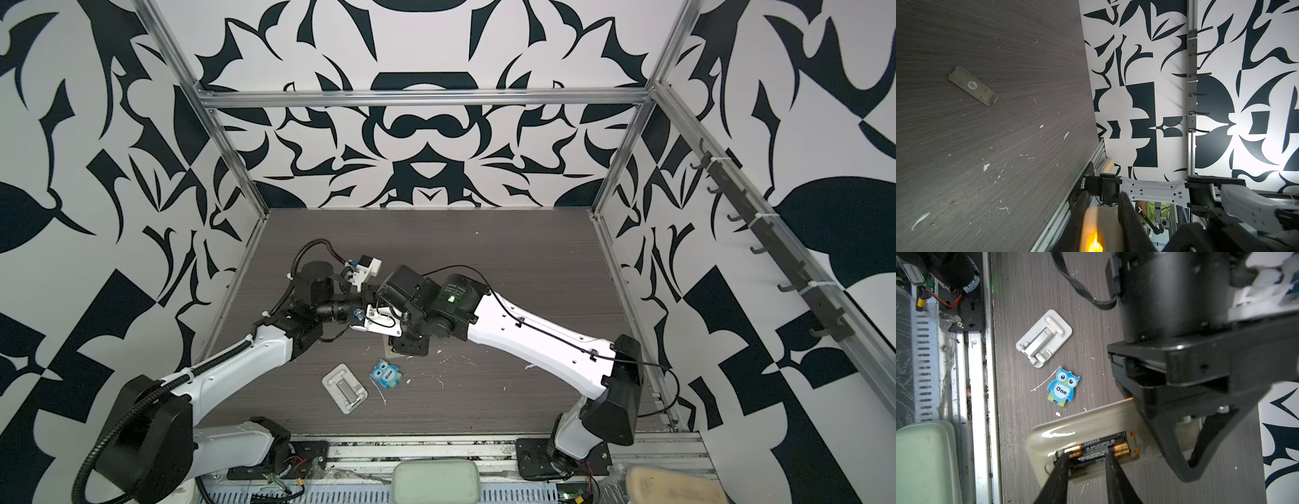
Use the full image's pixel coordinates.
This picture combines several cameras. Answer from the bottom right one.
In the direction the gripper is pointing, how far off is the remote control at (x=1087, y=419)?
0.5 inches
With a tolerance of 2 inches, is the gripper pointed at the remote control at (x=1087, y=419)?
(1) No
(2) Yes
2
